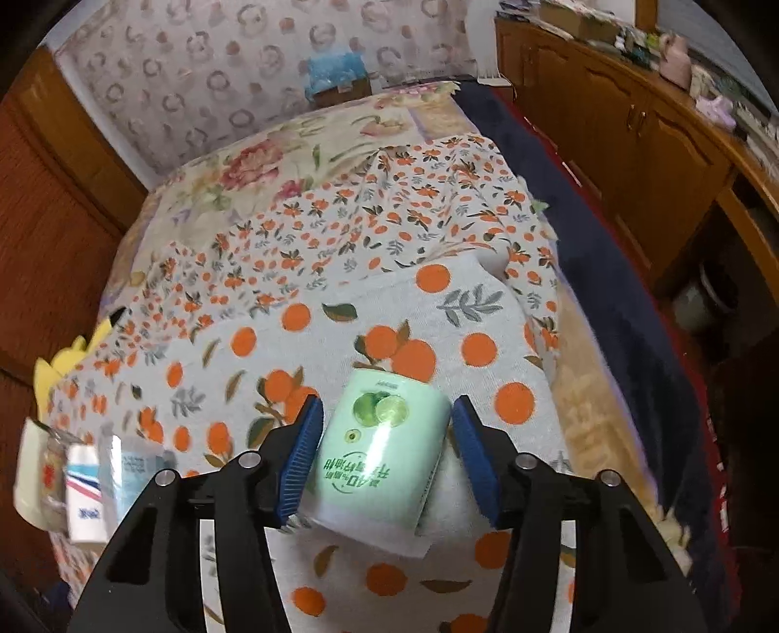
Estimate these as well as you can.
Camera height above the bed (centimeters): 15.3
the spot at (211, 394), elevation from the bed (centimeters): 0.0
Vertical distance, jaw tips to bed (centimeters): 2.2
